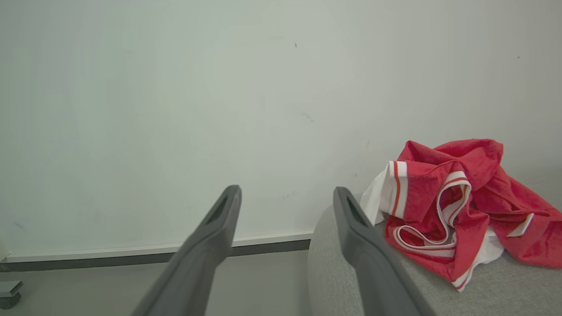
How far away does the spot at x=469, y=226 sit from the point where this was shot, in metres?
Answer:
0.220
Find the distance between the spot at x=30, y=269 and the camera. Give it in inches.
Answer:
28.6
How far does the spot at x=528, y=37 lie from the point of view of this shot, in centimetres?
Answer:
51.4
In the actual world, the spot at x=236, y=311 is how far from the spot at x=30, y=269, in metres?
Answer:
0.730
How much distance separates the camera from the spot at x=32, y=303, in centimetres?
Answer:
62.6
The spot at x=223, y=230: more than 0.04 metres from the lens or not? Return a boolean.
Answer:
True
